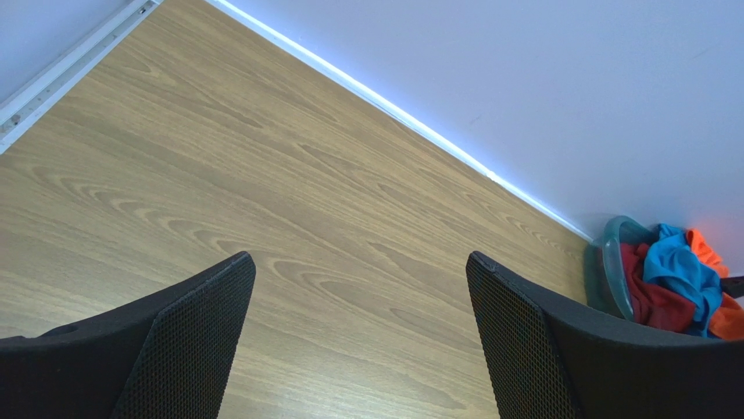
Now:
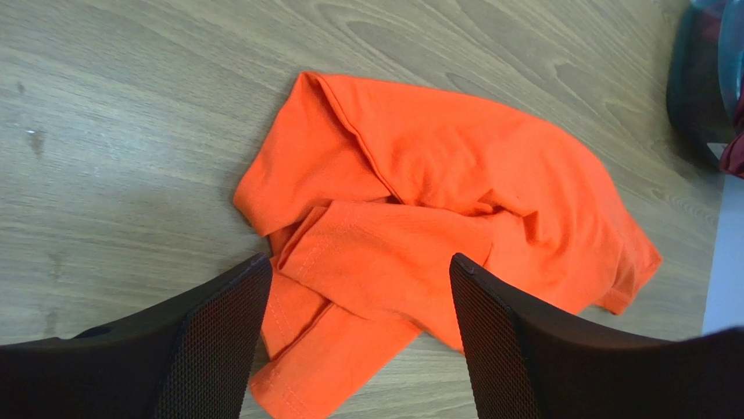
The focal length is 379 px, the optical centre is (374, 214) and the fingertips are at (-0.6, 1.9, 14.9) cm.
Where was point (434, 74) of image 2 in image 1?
[381, 310]
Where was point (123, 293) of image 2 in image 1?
out of view
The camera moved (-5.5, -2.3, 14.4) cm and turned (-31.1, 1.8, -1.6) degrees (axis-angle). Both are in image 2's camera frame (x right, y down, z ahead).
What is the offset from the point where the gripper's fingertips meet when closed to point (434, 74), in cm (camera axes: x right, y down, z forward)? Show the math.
In image 1: (381, 310)
Lens distortion: small
Corrected for the turn = (381, 310) rotated by (31.1, -1.8, 1.6) degrees = (369, 99)
Shift in x = 369 − 434 = -65 px
Pixels from centre = 369 − 374 = -5 px
Depth = (focal length × move right − pixels from centre × move ahead) / shift = (379 × (-5.5) − (-5) × 14.4) / (-65) = (-2084.5 − (-72)) / (-65) = -2012.5 / (-65) = 31.0 cm
Right of the camera = (x − centre x) × depth / focal length = (434 − 374) × 31.0 / 379 = 4.9 cm
Down from the camera = (y − centre y) × depth / focal length = (74 − 214) × 31.0 / 379 = -11.5 cm
Offset = (right, down, depth) − fingertips = (4.9, -11.5, 31.0) − (-0.6, 1.9, 14.9) = (5.5, -13.4, 16.1) cm
Between the fingers? no
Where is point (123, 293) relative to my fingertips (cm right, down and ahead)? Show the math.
In image 1: out of view, so can't triangulate
Estimated depth ≈ 20.3 cm
Right of the camera ≈ -13.6 cm
Down from the camera ≈ 4.2 cm
Offset = (right, down, depth) − fingertips = (-13.6, 4.2, 20.3) − (-0.6, 1.9, 14.9) = (-13.0, 2.3, 5.4) cm
Between the fingers? no
